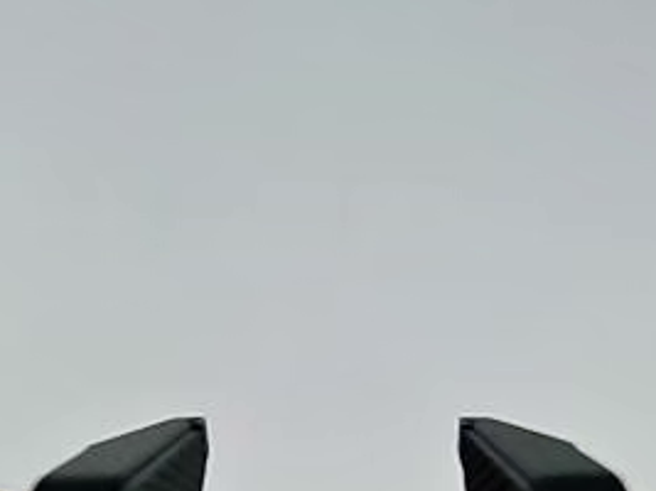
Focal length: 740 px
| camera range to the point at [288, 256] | 68cm |
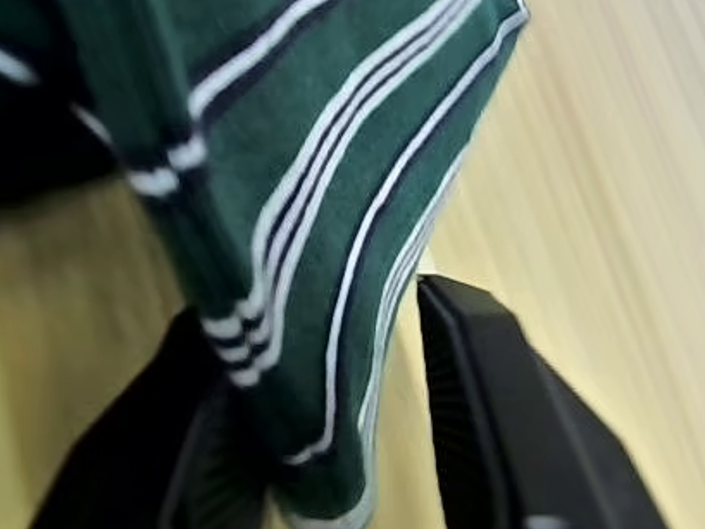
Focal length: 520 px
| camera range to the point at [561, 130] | 21cm |
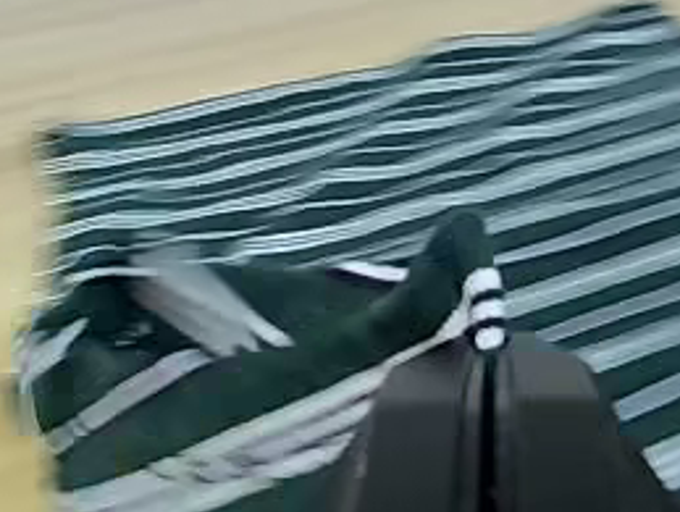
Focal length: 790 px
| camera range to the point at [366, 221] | 26cm |
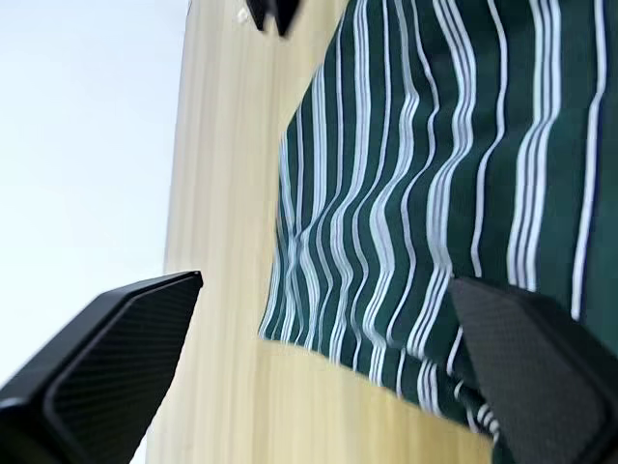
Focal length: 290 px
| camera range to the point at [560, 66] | 12cm |
